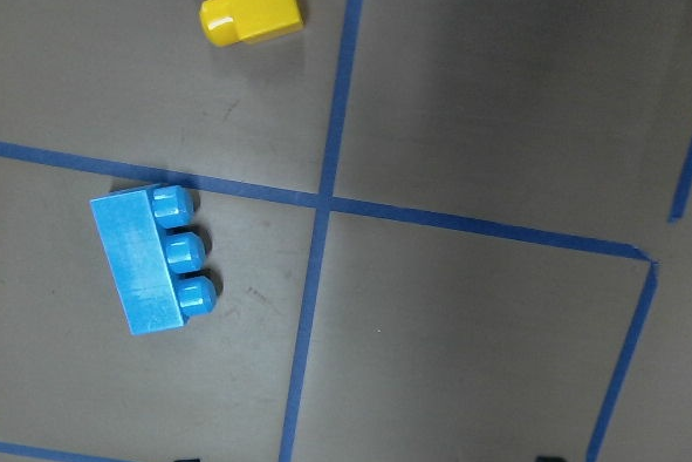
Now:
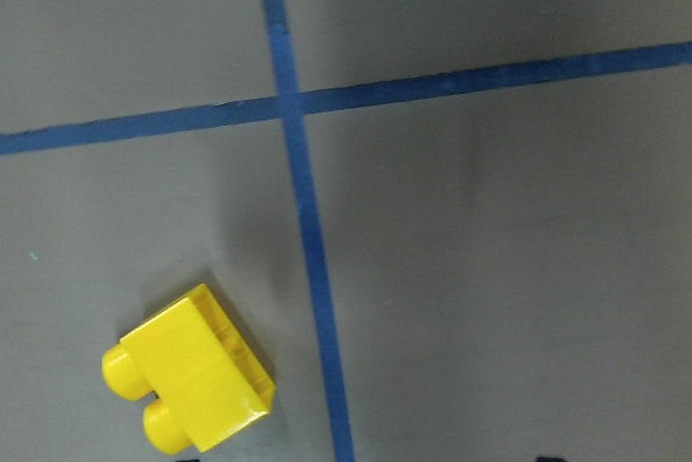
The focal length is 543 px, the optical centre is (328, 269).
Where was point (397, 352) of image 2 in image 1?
[424, 32]
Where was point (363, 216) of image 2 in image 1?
out of view
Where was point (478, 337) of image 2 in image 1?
[488, 40]
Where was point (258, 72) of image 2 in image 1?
out of view
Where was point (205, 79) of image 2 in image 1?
out of view
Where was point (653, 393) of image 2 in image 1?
[597, 133]
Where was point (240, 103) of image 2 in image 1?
out of view
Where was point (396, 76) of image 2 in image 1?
out of view
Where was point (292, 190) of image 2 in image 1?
out of view
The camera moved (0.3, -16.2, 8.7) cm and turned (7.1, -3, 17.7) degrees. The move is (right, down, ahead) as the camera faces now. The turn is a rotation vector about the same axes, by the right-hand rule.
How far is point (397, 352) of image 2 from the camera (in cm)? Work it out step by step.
Match in image 1: (424, 32)
Lens distortion: small
With the camera's turn undone = (424, 32) rotated by (-7.1, 3, -17.7) degrees = (384, 85)
Parallax in y = 85 - 352 = -267 px
Pixels from centre = 85 - 269 = -184 px
Depth = (focal length · move down - pixels from centre · move ahead) / parallax = (543 · (-16.2) - (-184) · 8.7) / (-267) = (-8796.6 - (-1600.8)) / (-267) = -7195.8 / (-267) = 27.0 cm
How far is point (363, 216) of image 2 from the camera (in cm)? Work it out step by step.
Match in image 1: out of view, so can't triangulate
Depth by eye ≈ 25.8 cm
